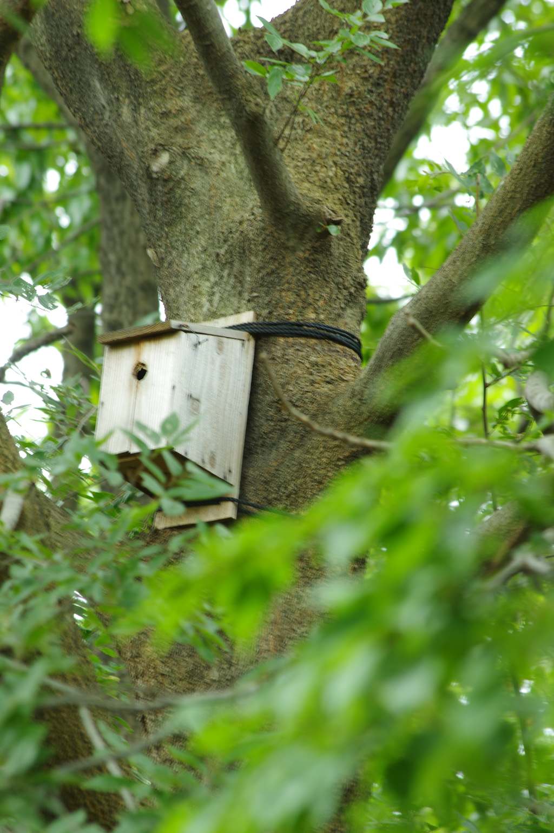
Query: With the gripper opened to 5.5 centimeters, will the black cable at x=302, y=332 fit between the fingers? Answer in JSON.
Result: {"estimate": true}
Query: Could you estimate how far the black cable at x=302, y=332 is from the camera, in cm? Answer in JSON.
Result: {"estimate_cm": 165.6}
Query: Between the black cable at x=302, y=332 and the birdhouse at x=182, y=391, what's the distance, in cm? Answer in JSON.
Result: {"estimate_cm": 18.7}
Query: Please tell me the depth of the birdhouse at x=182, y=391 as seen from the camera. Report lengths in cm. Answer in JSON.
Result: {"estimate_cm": 161.9}
